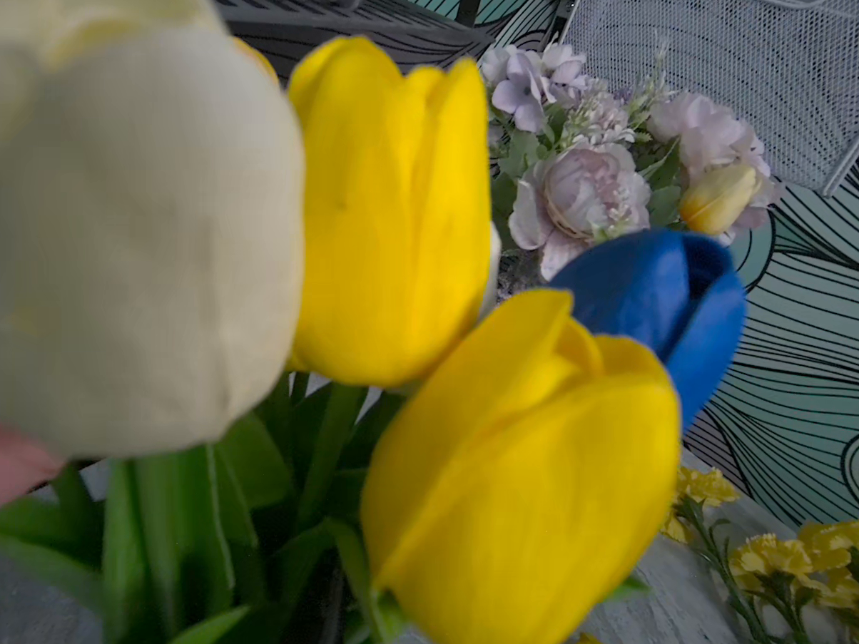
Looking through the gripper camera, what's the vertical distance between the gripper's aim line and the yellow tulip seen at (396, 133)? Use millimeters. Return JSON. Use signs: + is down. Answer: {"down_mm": -76}
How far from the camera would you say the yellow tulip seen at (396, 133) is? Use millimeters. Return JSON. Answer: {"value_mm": 64}
